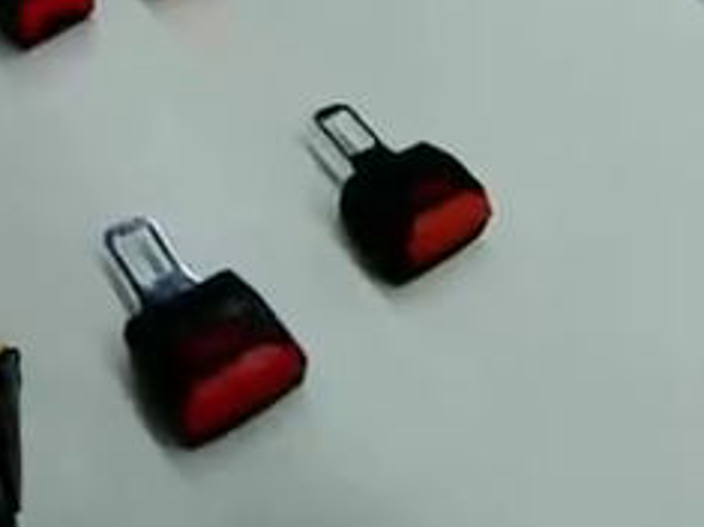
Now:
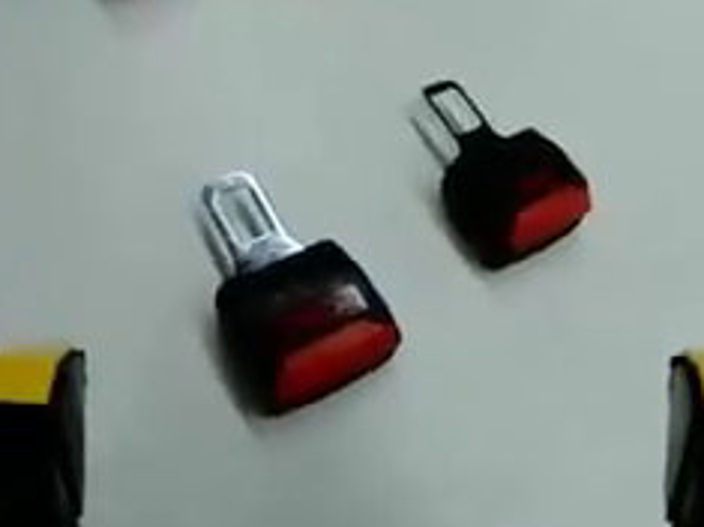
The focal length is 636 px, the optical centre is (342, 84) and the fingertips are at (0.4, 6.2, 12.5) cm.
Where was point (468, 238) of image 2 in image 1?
[369, 255]
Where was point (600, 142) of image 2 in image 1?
[501, 148]
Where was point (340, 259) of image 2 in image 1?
[240, 288]
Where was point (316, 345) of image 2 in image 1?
[224, 375]
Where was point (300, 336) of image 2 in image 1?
[208, 367]
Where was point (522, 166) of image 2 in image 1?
[418, 179]
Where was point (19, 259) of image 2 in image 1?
out of view
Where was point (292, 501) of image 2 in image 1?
out of view
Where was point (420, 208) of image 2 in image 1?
[320, 230]
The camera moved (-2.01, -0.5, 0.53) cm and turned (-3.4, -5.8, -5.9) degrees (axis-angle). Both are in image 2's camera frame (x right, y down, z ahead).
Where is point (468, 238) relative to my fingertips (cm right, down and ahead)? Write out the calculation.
Same point in image 1: (369, 255)
Lens distortion: too large to triangulate
Depth ≈ 24.3 cm
Right of the camera ≈ 5.0 cm
Down from the camera ≈ 6.1 cm
Offset = (right, down, depth) − fingertips = (5.0, 6.1, 24.3) − (0.4, 6.2, 12.5) = (4.6, -0.1, 11.8) cm
Between the fingers? no
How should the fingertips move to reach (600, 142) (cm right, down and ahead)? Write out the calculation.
Same point in image 1: (501, 148)
Lens distortion: too large to triangulate
Depth ≈ 29.6 cm
Right of the camera ≈ 12.8 cm
Down from the camera ≈ 2.9 cm
Offset = (right, down, depth) − fingertips = (12.8, 2.9, 29.6) − (0.4, 6.2, 12.5) = (12.4, -3.3, 17.1) cm
Between the fingers? no
